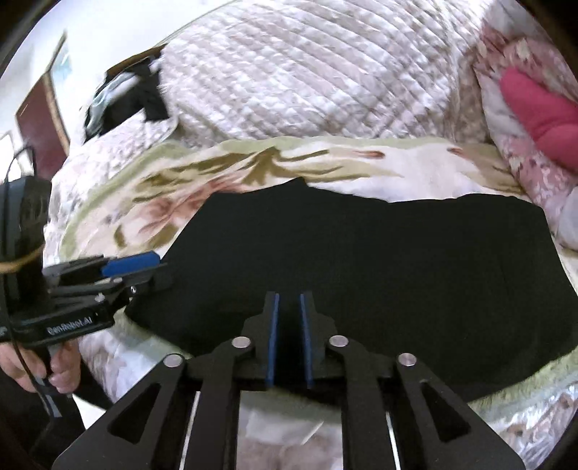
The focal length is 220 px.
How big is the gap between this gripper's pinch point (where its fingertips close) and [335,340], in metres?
0.055

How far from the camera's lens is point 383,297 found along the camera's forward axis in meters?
0.141

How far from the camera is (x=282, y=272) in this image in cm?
17.6

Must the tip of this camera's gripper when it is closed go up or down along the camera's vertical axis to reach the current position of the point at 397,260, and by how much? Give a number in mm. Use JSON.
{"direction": "up", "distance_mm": 23}

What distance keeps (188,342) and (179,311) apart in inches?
1.23

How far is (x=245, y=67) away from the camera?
0.443 meters

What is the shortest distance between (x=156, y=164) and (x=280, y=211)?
1.540 feet

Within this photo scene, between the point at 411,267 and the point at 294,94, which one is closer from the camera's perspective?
the point at 411,267

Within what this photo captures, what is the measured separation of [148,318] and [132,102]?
0.717 metres

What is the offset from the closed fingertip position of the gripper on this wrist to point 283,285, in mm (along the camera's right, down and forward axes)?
(-4, -4, 37)

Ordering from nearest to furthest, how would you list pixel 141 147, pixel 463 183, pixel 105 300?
pixel 105 300, pixel 463 183, pixel 141 147

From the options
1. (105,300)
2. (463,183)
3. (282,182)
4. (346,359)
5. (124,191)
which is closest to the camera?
(346,359)

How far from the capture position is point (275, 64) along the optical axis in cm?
42.5

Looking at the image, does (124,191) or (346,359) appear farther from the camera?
(124,191)

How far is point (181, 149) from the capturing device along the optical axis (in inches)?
22.43

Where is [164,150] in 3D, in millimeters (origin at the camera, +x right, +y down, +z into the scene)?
(-351, -264, 527)

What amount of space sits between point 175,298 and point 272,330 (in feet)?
0.417

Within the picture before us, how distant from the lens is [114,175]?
1.404 ft

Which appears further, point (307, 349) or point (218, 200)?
point (218, 200)

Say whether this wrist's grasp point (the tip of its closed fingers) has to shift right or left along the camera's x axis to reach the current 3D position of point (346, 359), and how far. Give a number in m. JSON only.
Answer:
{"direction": "right", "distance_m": 0.019}

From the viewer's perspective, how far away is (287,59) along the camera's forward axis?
408 mm

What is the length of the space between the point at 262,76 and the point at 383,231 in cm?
50.6

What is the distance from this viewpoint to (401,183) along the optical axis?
0.846ft

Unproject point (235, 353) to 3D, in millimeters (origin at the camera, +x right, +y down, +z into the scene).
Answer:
(-18, 39, 70)

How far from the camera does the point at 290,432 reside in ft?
0.338

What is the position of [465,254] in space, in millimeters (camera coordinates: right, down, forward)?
(147, 10, 140)

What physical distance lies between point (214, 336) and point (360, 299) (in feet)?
0.349
